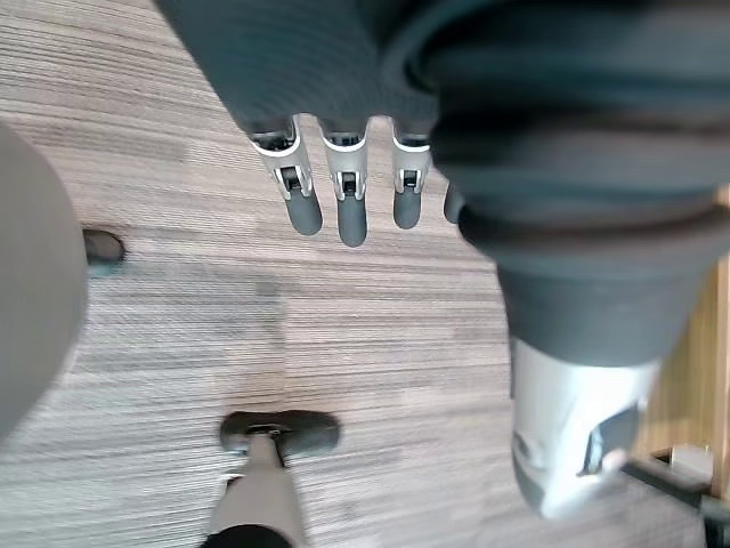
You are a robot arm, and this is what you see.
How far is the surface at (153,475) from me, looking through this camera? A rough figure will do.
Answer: Roughly 50 centimetres
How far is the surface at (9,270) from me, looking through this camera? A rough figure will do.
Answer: Roughly 15 centimetres
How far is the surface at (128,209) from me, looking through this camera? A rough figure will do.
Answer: Roughly 48 centimetres
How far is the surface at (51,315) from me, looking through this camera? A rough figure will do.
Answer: Roughly 17 centimetres
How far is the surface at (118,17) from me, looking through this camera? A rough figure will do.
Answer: Roughly 47 centimetres
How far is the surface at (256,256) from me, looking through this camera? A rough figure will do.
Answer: Roughly 54 centimetres
